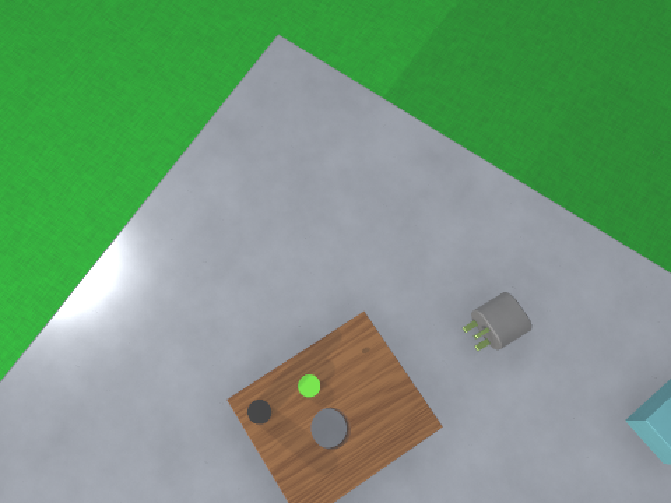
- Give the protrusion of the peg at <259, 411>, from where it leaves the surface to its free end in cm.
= 4.3
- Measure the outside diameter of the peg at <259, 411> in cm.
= 2.1
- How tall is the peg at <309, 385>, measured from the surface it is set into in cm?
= 1.0
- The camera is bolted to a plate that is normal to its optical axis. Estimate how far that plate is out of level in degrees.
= 16
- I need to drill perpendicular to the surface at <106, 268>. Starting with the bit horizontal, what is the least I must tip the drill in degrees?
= 90
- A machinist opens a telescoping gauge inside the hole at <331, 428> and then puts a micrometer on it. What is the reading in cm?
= 3.8
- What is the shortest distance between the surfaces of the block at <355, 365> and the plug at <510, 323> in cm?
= 8.1
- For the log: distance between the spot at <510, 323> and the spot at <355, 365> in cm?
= 16.2
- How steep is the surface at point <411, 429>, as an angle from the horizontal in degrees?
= 0
